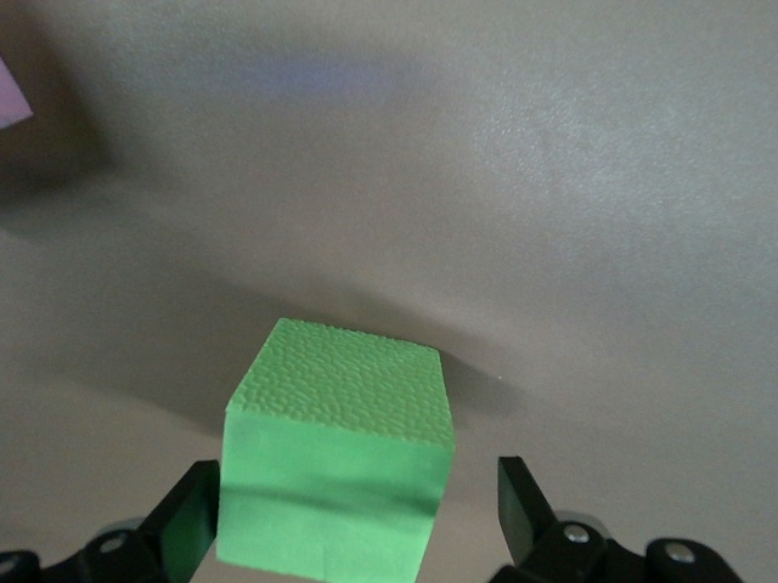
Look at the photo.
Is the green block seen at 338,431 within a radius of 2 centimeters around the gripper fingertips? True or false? false
